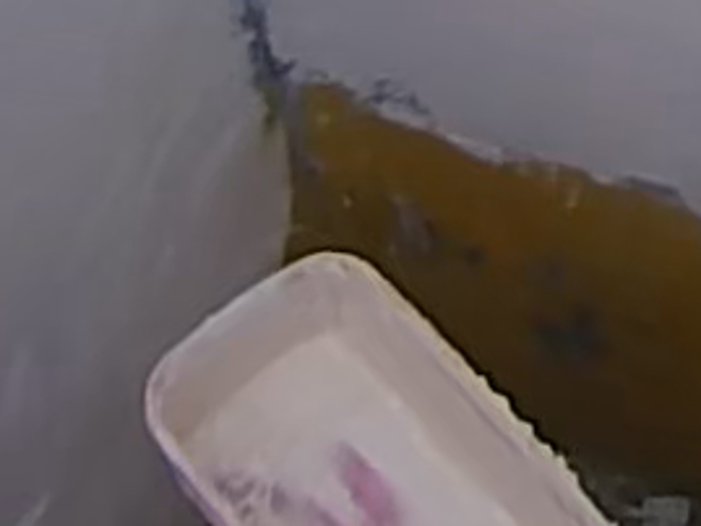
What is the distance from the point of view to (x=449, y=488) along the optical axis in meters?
0.656

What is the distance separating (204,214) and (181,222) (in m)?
0.032

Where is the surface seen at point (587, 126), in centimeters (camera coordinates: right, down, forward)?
(14.1, -8.1, 93.5)

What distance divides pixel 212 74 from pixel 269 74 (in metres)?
0.084

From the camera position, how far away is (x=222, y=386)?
66.5 centimetres

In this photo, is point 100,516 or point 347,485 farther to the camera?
point 100,516

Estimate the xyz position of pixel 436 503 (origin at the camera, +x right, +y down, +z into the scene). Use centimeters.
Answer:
(3.6, 10.1, 65.3)

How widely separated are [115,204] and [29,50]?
157 millimetres

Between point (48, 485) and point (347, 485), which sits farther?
point (48, 485)

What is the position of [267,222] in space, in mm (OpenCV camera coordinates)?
(-57, -27, 1086)

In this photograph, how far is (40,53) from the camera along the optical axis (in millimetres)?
694

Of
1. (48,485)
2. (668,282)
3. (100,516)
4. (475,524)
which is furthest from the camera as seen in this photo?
(668,282)

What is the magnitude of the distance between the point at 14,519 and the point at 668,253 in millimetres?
566

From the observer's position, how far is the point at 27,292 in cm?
76.3

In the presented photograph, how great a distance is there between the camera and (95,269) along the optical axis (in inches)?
32.82

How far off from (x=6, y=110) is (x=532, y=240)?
540 millimetres

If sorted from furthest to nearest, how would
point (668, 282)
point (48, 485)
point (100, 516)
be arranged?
point (668, 282), point (100, 516), point (48, 485)

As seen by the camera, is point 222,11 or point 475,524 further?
point 222,11

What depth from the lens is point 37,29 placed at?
68.4cm

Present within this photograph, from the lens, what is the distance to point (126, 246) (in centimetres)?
86.5

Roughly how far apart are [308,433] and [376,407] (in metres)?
0.031

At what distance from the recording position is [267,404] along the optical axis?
66.8 cm

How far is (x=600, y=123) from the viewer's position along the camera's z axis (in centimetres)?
92.7
